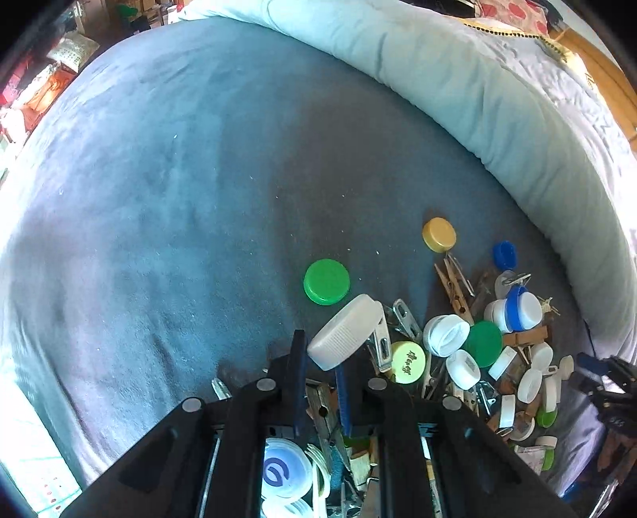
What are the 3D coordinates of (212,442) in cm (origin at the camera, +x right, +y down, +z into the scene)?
(-3.6, 5.7, 6.1)

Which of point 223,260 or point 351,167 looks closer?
point 223,260

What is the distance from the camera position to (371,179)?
0.582 ft

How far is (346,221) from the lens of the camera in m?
0.164

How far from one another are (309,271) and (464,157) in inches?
8.32

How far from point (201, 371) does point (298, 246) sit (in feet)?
0.324

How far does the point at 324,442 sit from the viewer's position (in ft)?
0.340

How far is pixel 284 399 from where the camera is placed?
0.244 feet

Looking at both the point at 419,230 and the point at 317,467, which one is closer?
the point at 317,467

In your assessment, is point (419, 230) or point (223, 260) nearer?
point (223, 260)

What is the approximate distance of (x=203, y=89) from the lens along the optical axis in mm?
199

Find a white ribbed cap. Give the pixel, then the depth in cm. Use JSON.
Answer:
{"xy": [347, 337], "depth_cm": 9.8}

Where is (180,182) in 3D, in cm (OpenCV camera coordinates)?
(-10.9, -7.1, 16.0)

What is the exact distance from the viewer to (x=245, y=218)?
156mm

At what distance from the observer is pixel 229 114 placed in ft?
0.613

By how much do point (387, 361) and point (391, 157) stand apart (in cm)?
16.4

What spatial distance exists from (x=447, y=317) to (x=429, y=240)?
0.059 meters

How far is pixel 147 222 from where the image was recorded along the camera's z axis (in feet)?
0.485
